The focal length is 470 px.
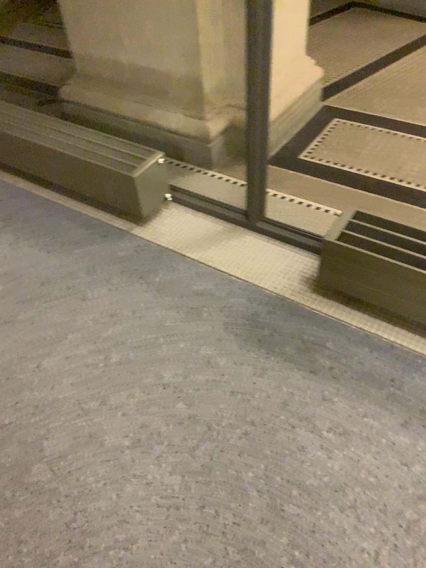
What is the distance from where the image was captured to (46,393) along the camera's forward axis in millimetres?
1513

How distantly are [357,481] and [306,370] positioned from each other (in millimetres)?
364

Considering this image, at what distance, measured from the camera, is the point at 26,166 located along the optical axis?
2246mm

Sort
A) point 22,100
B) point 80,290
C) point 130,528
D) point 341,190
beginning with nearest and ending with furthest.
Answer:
point 130,528, point 80,290, point 341,190, point 22,100

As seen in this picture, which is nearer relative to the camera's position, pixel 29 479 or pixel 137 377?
pixel 29 479

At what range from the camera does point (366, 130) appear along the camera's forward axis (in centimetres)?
259

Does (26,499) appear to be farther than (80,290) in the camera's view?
No

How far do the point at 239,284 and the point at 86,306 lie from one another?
586mm

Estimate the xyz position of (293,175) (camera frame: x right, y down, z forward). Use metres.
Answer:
(0.40, -0.51, 2.33)

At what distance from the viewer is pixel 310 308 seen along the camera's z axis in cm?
169

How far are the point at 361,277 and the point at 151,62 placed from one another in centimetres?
147

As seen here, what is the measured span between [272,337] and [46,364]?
776 millimetres

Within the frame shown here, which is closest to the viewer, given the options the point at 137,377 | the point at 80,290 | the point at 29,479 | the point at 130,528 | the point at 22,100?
the point at 130,528

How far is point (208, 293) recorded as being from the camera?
1.78 meters

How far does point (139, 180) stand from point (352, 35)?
2545 mm

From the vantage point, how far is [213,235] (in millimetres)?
2014

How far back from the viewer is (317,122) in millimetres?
2680

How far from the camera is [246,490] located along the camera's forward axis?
1.27 m

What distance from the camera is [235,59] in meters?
2.12

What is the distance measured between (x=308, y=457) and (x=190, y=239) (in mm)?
1021

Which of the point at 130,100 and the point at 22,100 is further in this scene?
the point at 22,100

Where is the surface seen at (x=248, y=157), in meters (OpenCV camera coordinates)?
(0.14, -0.46, 1.78)

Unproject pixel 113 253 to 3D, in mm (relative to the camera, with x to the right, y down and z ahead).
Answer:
(-415, -105, 1971)
